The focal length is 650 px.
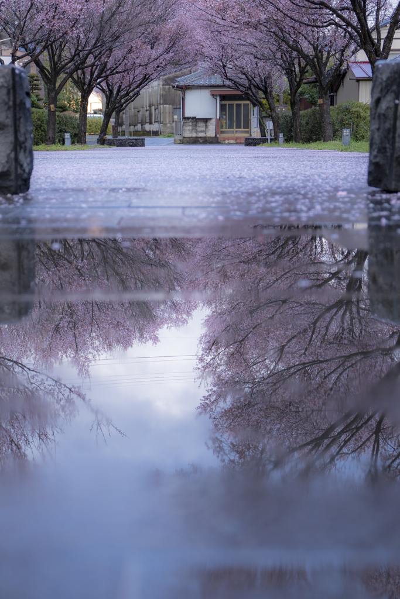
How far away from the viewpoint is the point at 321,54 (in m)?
27.5

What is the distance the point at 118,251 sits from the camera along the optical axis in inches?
152

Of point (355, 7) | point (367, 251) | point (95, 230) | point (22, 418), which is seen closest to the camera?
point (22, 418)

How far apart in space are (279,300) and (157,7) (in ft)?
111

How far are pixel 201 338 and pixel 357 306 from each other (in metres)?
0.70

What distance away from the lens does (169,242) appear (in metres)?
4.19

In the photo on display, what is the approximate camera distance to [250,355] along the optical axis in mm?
2049

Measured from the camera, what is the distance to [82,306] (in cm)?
266

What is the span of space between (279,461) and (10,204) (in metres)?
5.36

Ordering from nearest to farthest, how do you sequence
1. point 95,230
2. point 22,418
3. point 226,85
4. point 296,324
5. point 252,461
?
1. point 252,461
2. point 22,418
3. point 296,324
4. point 95,230
5. point 226,85

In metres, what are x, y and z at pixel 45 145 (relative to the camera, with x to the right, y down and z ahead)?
(-6.62, -6.58, 27.67)

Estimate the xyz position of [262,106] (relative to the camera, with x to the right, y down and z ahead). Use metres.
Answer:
(3.89, -12.00, 40.09)

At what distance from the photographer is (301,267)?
340 centimetres

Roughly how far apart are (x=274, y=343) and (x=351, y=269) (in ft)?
4.22

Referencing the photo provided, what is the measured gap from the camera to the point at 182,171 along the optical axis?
1166 cm

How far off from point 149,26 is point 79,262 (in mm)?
32876

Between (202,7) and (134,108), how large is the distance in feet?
152

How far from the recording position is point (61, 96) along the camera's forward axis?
71.1 meters

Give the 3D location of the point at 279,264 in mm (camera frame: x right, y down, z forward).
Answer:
(426, -188, 3480)

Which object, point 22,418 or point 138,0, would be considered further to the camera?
point 138,0

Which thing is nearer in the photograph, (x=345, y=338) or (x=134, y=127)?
(x=345, y=338)

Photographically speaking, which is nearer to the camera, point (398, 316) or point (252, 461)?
point (252, 461)

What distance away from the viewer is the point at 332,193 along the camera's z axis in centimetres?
718
